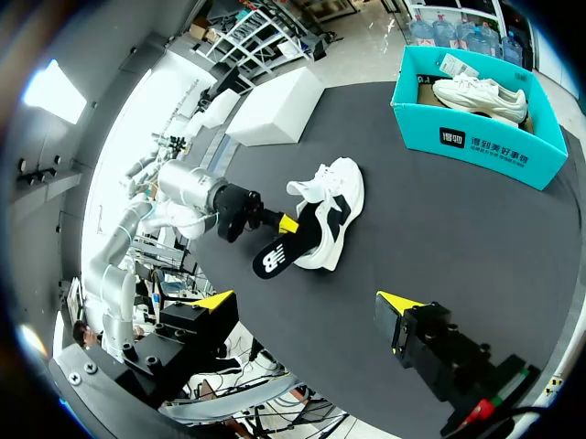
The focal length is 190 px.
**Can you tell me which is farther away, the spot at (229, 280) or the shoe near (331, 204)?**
spot at (229, 280)

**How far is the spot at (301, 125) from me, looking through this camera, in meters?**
0.644

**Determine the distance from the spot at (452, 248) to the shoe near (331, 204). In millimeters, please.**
278

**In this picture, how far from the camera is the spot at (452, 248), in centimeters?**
30.6

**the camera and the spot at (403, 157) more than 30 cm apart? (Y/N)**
Y

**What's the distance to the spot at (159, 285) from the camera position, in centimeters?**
151.3

